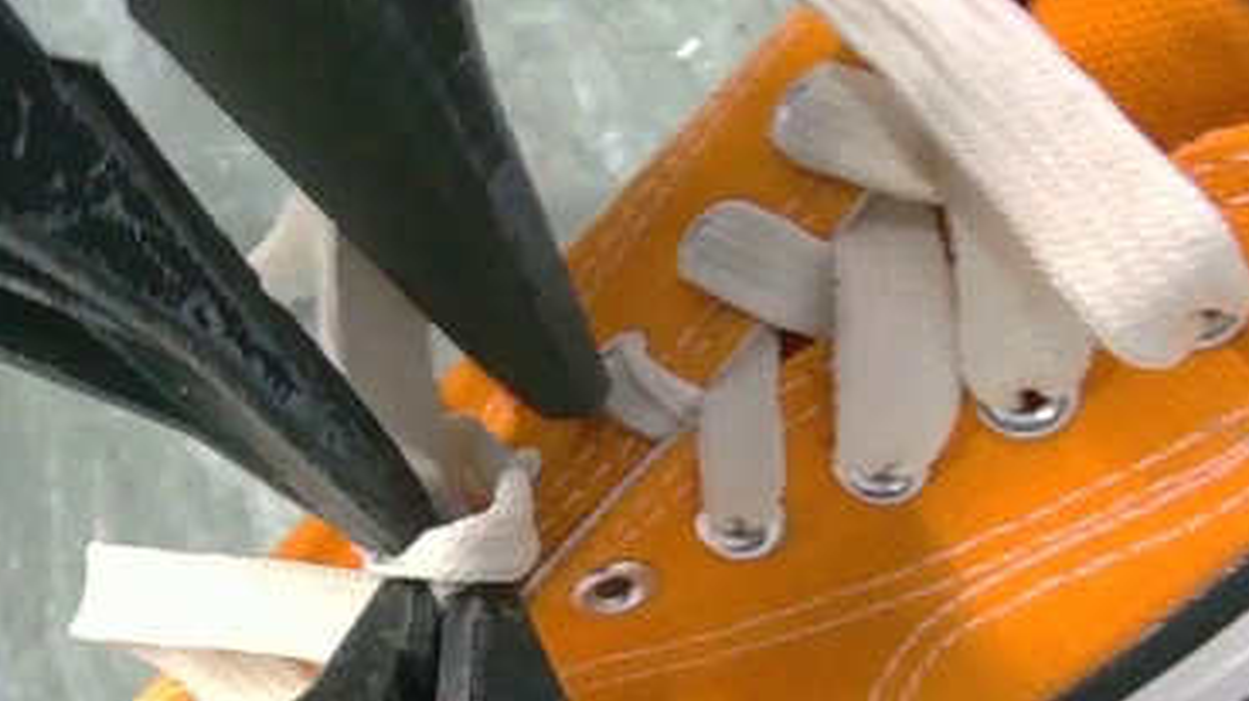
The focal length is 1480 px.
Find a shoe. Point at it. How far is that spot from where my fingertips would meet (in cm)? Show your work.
Where the fingertips would meet: pixel (456, 611), depth ≈ 14.9 cm
Shoe: pixel (1172, 260), depth ≈ 11.3 cm
Ahead = object depth - fingertip depth = 11.3 - 14.9 = -3.6 cm
Right of the fingertips ≈ 5.6 cm
Down from the fingertips ≈ -3.1 cm
Total distance = √(ahead² + right² + down²) = √((-3.6)² + 5.6² + (-3.1)²) = 7.3 cm
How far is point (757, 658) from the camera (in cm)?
15.7
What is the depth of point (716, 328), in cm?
15.0
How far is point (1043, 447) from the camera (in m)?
0.139
